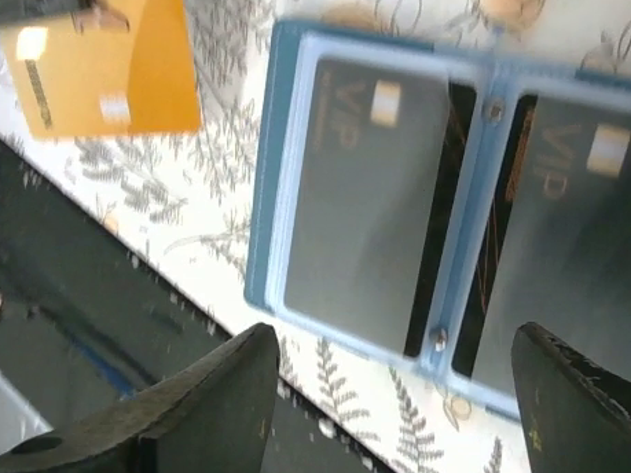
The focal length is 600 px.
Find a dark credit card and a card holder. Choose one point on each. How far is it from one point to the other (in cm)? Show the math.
Dark credit card: at (389, 123), depth: about 17.7 cm
Card holder: at (495, 194), depth: about 16.6 cm
Offset across the image: about 3.7 cm
Depth offset = 17.7 - 16.6 = 1.1 cm
Total distance = sqrt(offset across the image^2 + depth offset^2) = sqrt(3.7^2 + 1.1^2) = 3.9 cm
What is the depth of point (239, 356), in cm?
11.7
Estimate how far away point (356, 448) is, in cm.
22.1
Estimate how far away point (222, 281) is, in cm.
23.7
